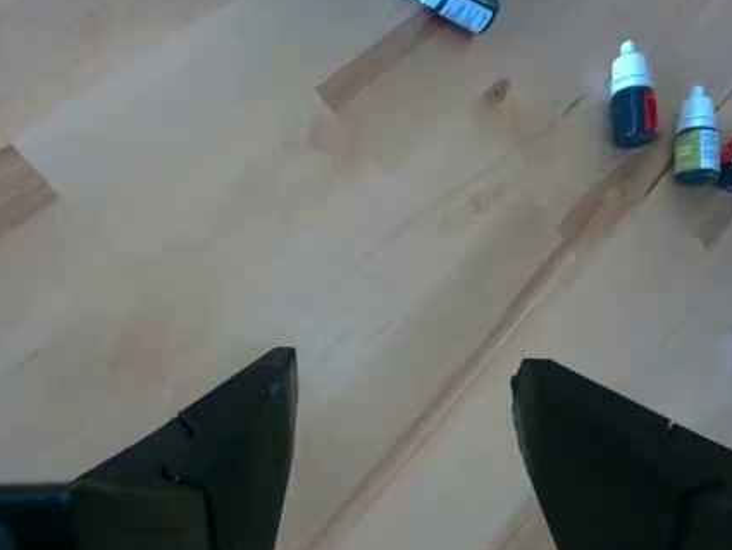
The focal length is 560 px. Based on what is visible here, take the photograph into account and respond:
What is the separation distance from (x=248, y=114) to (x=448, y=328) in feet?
0.365

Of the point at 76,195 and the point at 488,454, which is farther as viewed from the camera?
the point at 488,454

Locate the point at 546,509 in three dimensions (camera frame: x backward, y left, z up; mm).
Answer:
(-92, -30, -39)

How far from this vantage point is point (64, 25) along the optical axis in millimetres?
186

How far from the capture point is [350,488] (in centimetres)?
19.9

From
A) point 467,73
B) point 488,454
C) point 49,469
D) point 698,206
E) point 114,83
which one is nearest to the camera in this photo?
point 49,469

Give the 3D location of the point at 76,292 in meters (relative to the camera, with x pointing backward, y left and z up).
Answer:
(-0.177, 0.093, -0.006)

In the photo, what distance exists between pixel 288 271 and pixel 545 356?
0.114 m

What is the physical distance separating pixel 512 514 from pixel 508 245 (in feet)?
0.355

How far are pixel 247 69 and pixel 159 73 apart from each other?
0.102 ft

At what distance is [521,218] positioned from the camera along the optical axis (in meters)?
0.239

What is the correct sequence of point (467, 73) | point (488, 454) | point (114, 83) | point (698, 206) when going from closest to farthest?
1. point (114, 83)
2. point (488, 454)
3. point (467, 73)
4. point (698, 206)

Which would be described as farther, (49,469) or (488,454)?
(488,454)

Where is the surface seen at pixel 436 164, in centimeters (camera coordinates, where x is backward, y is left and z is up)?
(-22.9, -2.9, 4.5)

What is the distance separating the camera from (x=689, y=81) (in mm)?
287

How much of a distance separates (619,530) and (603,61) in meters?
0.251

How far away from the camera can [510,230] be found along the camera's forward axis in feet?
0.777

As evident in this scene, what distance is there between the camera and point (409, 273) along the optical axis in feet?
0.715

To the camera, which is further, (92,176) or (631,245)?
(631,245)

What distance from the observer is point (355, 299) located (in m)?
0.209

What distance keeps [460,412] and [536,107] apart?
0.454ft

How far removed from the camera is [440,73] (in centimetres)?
23.5

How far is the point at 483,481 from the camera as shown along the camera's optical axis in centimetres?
21.7
